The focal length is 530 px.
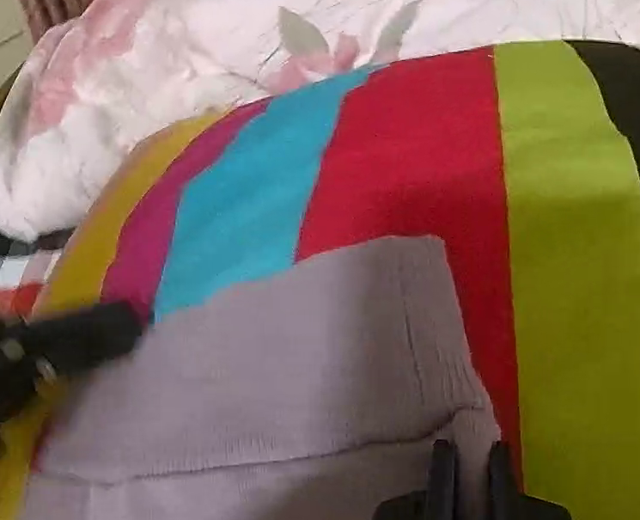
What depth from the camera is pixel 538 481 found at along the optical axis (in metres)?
0.103

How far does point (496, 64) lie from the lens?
0.220m

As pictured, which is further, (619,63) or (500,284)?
(619,63)

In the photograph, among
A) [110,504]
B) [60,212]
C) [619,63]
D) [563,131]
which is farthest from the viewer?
[60,212]

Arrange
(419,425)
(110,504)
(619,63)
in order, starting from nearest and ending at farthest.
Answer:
1. (419,425)
2. (110,504)
3. (619,63)

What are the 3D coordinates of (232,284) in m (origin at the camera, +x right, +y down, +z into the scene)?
(-0.029, 0.007, 0.175)

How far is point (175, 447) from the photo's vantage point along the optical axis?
14.1cm

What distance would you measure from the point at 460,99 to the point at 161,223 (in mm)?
133

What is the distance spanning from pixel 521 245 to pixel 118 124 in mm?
483

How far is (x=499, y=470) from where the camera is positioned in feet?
0.314

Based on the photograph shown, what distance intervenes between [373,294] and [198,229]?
8.9 cm

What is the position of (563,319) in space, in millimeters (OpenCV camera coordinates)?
(61, 14, 124)

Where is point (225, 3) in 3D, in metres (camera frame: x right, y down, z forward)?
(-0.105, -0.247, 0.473)

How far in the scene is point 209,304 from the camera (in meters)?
0.174

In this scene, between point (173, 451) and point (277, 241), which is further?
point (277, 241)

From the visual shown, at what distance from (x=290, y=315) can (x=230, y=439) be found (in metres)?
0.039

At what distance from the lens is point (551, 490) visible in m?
0.100

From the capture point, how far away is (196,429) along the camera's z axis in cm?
14.2

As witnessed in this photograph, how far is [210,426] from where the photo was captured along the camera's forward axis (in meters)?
0.140

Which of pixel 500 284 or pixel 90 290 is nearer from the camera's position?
pixel 500 284

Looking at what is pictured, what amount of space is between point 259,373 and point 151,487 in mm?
45

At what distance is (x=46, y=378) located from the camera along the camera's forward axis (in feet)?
0.508

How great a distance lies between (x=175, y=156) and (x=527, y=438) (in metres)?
0.241
